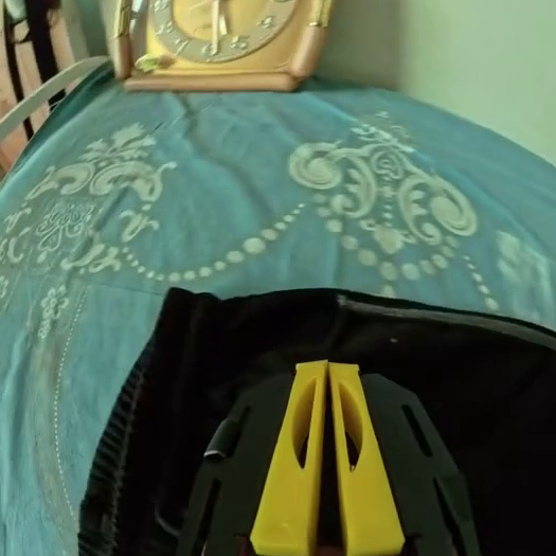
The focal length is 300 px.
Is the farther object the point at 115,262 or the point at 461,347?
the point at 115,262

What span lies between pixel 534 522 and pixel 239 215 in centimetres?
36.5

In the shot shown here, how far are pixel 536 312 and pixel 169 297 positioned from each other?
13.17 inches

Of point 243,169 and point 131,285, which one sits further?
point 243,169

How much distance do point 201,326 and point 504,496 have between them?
0.246m

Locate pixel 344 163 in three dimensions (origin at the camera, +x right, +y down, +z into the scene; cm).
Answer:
(6.9, -13.1, 32.9)

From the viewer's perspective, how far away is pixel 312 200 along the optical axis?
29.4 centimetres

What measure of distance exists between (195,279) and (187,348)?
0.078 meters

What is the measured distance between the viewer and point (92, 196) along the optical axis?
0.310 metres

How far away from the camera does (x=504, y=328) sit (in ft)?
0.636

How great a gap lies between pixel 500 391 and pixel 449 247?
0.151 metres

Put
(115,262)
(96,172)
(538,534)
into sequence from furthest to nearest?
(96,172) > (115,262) > (538,534)

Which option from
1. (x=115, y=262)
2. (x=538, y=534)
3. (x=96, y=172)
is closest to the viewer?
(x=538, y=534)

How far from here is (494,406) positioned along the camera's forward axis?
0.546 feet

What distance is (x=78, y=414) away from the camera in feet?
0.594

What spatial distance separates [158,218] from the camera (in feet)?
0.926

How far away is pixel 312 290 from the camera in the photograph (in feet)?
0.691

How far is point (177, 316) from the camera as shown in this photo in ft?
0.615

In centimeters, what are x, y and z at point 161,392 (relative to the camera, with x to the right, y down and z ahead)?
(-7.1, 6.2, 16.2)

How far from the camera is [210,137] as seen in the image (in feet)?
1.171

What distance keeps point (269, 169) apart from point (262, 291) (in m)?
0.151

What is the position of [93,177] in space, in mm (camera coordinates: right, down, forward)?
(-221, -134, 330)
